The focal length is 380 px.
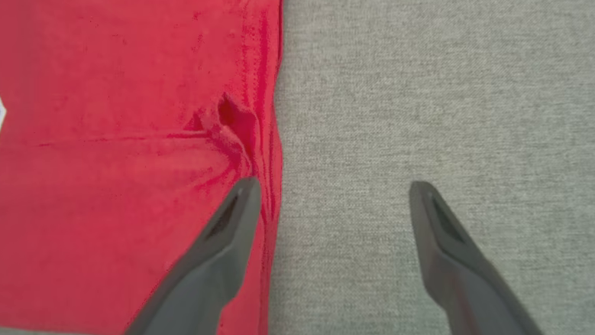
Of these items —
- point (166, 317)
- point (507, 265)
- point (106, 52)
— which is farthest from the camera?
point (106, 52)

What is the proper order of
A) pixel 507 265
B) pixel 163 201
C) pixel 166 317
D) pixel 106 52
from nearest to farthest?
pixel 166 317 → pixel 507 265 → pixel 163 201 → pixel 106 52

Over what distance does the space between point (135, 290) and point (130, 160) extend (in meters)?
0.05

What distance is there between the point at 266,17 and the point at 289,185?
7.8 centimetres

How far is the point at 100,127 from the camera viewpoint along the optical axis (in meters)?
0.17

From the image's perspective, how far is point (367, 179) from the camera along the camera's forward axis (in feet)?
0.49

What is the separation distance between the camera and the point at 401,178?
5.80 inches

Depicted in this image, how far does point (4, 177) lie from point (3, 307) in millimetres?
57

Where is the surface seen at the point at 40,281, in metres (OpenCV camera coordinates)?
(-0.106, 0.047, 0.160)

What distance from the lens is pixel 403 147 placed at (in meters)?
0.15

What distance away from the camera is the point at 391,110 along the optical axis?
0.511 ft

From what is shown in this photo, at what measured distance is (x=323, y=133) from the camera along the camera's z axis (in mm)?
158

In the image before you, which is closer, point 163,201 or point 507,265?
point 507,265

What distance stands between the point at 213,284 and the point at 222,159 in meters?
0.08

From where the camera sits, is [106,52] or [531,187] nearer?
[531,187]

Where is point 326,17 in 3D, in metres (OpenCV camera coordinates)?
(0.014, -0.071, 0.174)

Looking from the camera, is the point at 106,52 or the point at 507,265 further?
the point at 106,52

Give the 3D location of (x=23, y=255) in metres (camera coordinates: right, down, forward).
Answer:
(-0.116, 0.037, 0.163)

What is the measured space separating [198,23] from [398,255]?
0.14 meters

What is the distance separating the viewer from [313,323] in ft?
0.46

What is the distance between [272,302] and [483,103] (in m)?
0.12

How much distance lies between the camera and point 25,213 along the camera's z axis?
0.17 m

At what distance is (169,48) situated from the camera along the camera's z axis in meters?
0.18
